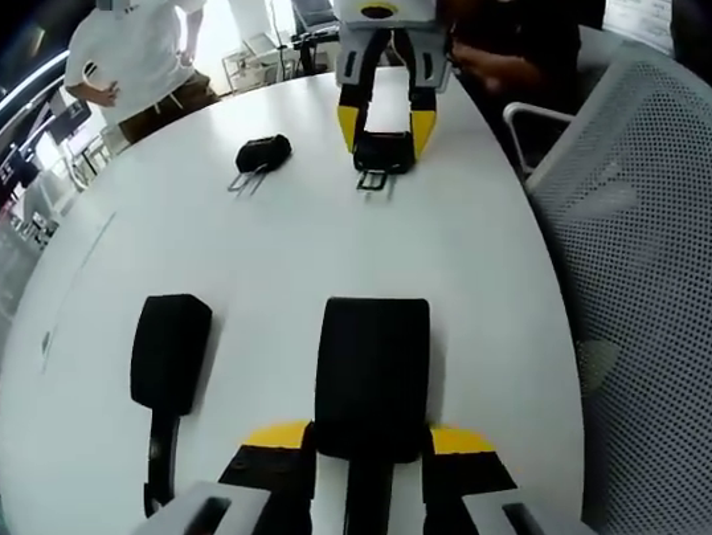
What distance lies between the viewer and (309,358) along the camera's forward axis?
14.7 cm

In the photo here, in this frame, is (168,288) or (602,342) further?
(168,288)

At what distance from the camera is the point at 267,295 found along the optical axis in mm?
176

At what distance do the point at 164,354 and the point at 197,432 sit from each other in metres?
0.050

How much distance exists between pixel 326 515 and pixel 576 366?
0.157m

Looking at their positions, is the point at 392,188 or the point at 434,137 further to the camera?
the point at 434,137

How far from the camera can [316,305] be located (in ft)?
0.546

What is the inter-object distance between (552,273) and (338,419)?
0.524 feet

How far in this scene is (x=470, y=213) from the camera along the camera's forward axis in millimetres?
195

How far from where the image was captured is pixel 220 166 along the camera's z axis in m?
0.310

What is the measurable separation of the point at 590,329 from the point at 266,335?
21.2cm

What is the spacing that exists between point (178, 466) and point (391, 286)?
0.178m

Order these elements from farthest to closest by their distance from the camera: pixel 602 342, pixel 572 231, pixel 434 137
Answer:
pixel 434 137 > pixel 572 231 > pixel 602 342

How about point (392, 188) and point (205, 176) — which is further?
point (205, 176)

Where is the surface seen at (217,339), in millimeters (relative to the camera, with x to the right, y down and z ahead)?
(-90, 45, 162)

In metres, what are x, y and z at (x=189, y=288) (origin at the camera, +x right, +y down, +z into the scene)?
(-0.131, 0.014, 0.193)

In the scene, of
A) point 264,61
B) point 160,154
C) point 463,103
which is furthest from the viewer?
point 264,61

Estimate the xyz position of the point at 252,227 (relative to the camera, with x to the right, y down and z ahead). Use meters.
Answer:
(-0.086, -0.034, 0.221)

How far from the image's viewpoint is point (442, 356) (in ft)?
0.448

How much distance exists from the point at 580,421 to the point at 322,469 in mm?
140

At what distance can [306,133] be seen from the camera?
31.9cm

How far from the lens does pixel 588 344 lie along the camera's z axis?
134 mm

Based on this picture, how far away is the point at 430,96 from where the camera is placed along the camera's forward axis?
201 millimetres
